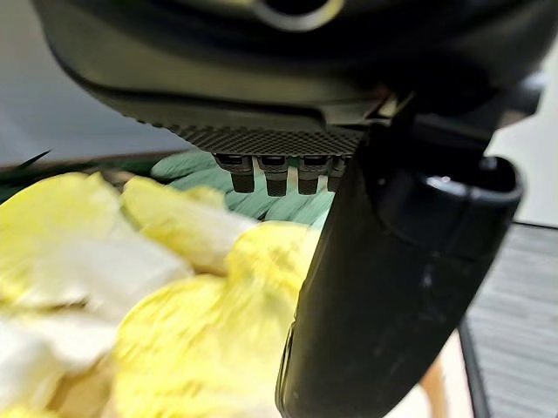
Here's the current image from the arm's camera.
Of point <452, 17> and point <195, 116>, nearest the camera position is point <452, 17>.
Out of point <160, 26> and point <44, 219>, the one further from the camera is point <44, 219>.
Measured from the camera, point <329, 219> is 6.7 centimetres away.
Seen from the camera, point <380, 383> lies at a depth of 6.8 centimetres.
The vector from point <452, 17> to point <195, 116> has a length of 5.2 centimetres.
